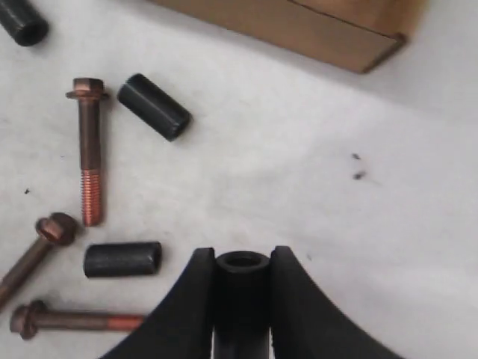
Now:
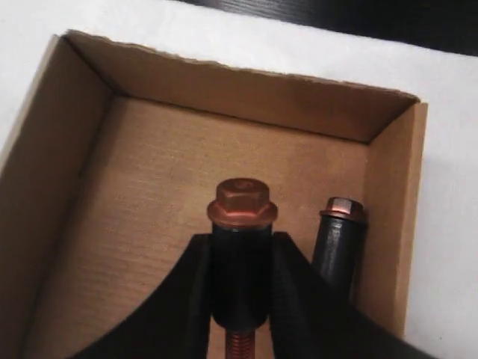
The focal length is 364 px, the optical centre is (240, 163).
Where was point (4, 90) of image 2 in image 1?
out of view
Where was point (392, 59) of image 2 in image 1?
out of view
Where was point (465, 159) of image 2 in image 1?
out of view
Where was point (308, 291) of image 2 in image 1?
on the gripper
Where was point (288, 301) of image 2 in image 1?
on the gripper
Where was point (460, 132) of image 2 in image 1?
out of view
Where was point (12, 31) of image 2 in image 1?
out of view
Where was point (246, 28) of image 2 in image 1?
out of view
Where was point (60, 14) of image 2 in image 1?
out of view
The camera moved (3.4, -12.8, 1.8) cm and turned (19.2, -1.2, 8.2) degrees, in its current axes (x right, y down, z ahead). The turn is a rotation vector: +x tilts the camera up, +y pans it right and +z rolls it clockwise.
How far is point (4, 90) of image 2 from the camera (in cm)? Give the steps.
In image 1: out of view, so can't triangulate
Depth ≈ 23.2 cm
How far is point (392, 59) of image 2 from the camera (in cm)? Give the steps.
In image 1: out of view, so can't triangulate
Depth ≈ 23.4 cm
